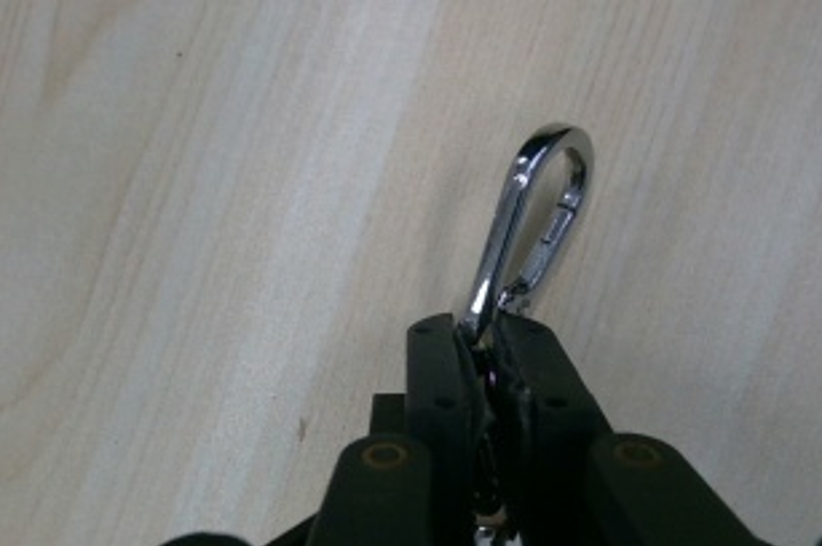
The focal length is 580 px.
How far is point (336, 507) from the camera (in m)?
0.060
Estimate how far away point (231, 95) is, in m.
0.113
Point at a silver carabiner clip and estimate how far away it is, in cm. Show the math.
Location: (560, 140)
Edge pixels: (507, 308), (566, 127)
Apparent size = sqrt((566 - 507)**2 + (308 - 127)**2) = 190 px
Real size ~ 3.1 cm
Depth = focal length * real size / apparent size = 580 * 3.1 / 190 = 9.5 cm
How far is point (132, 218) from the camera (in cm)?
11.5
